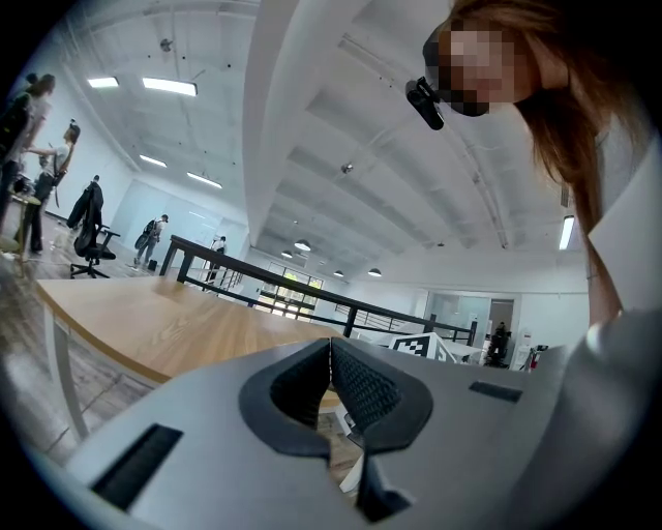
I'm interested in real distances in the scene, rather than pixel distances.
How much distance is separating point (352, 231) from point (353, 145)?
3568 millimetres

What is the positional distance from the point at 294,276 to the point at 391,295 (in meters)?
4.816

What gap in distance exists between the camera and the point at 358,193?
408.2 centimetres

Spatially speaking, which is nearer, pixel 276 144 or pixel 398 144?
pixel 276 144

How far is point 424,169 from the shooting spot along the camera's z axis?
263.5 centimetres

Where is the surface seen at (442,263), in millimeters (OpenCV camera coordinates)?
(4391, 27, 5434)

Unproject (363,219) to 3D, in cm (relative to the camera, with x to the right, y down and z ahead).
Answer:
(116.3, -153.3, 542.1)

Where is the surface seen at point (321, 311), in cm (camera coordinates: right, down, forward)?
(-44.4, 218.3, 687.4)

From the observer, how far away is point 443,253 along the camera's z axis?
214.69 inches

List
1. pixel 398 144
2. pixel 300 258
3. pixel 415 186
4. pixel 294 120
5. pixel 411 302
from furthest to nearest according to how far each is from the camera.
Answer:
pixel 300 258
pixel 411 302
pixel 415 186
pixel 398 144
pixel 294 120

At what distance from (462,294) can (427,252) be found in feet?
8.041

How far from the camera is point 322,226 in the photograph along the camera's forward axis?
6.427 meters

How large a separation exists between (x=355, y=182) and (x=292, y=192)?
2201 millimetres

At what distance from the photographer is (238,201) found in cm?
506.6

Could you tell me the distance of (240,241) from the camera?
5.623 meters

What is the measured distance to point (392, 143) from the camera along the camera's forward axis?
2361mm

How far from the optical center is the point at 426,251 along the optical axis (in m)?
6.023

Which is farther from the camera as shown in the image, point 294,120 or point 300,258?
point 300,258

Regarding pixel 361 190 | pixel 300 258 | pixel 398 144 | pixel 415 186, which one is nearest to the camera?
pixel 398 144

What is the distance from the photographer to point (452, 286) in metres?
4.951

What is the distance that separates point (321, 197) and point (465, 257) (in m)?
5.649

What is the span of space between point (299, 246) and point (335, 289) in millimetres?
4126
